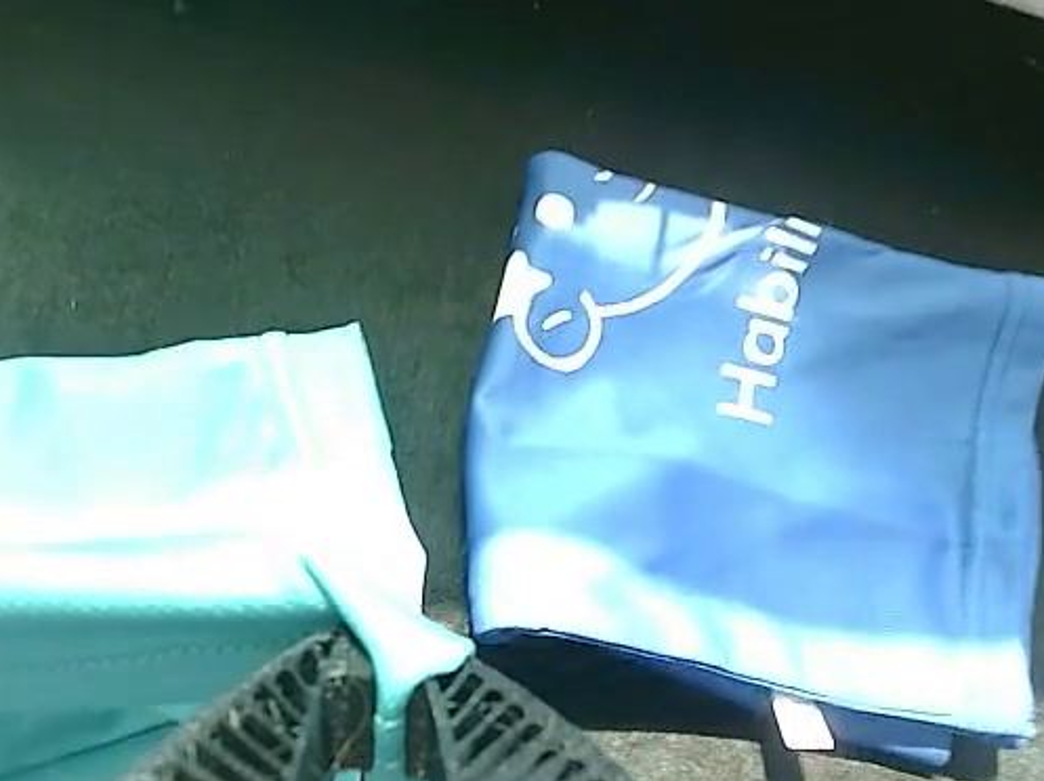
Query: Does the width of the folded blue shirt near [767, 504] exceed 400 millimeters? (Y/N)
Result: N.
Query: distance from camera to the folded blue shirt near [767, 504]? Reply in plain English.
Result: The folded blue shirt near [767, 504] is at a depth of 11.0 inches.
